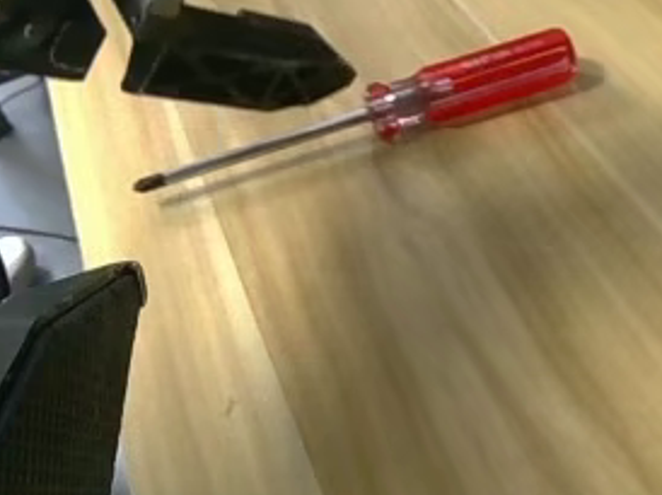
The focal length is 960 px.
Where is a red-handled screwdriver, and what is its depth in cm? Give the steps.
Pixel: (465, 88)
Opposite edges: (137, 188), (573, 56)
Size in pixels = √((573 − 137)² + (188 − 56)²) = 456 px
Physical size ≈ 17.7 cm
Distance = focal length × physical size ÷ size in pixels = 960 × 17.7 ÷ 456 = 37.3 cm
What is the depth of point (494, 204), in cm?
34.1
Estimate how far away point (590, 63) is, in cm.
38.6
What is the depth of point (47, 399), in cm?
7.9
